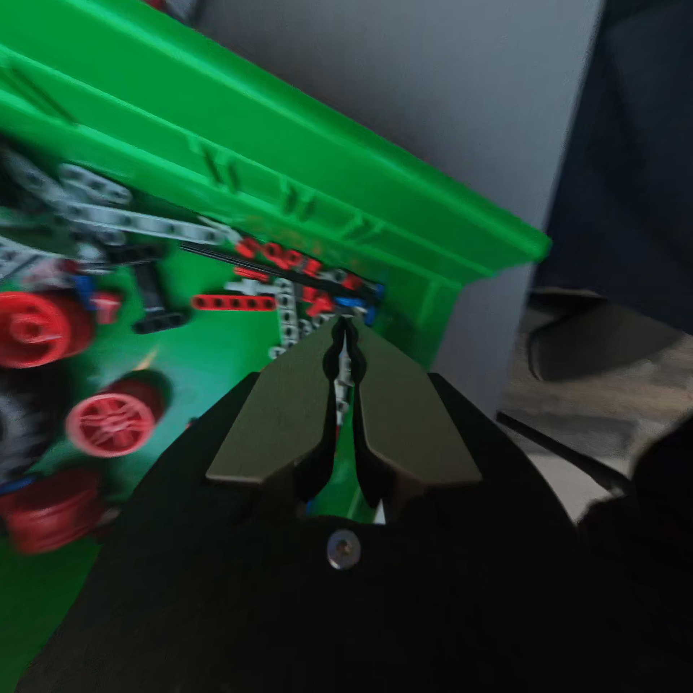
<question>I wonder if the point at 480,1 is further away from the camera than the point at 333,215.</question>
<answer>Yes.</answer>
<question>From where the camera stands, is the point at 240,99 or the point at 663,463 closer?</question>
<answer>The point at 240,99.</answer>
<question>For this image, determine the depth of the point at 557,253.</question>
<answer>22.8 cm.</answer>
<question>If you stretched a string from the point at 334,435 straight to the point at 663,463, how long would it be?</question>
<answer>28.1 cm.</answer>
<question>What's the range from the camera to the point at 334,435?</question>
<answer>8.2 cm.</answer>
<question>Find the distance between the point at 557,253 and the point at 480,1.</question>
<answer>16.3 cm.</answer>
<question>What's the distance from my viewpoint to the point at 374,669?</question>
<answer>3.8 cm.</answer>
